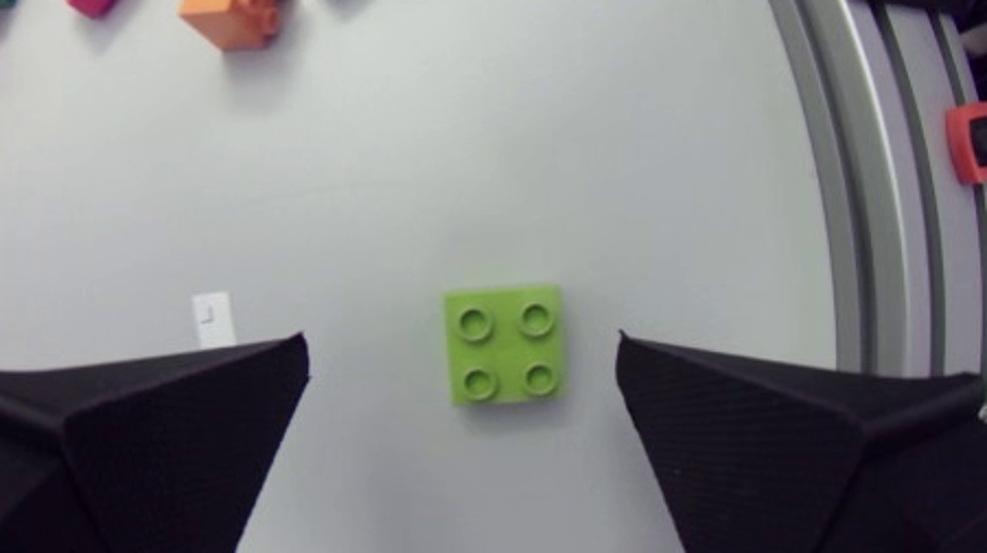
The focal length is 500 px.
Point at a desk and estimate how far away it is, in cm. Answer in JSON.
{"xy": [659, 125], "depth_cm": 15.0}
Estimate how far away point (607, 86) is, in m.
0.152
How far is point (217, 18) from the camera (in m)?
0.130
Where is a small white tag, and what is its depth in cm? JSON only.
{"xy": [211, 320], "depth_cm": 15.0}
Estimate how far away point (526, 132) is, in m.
0.151
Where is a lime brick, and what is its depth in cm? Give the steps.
Pixel: (504, 346)
Edges: (446, 349), (562, 340)
Span in the image = sqrt((562 - 446)**2 + (349 - 340)**2) = 116 px
Physical span ~ 3.1 cm
Depth = focal length * physical span / span in the image = 500 * 3.1 / 116 = 13.4 cm
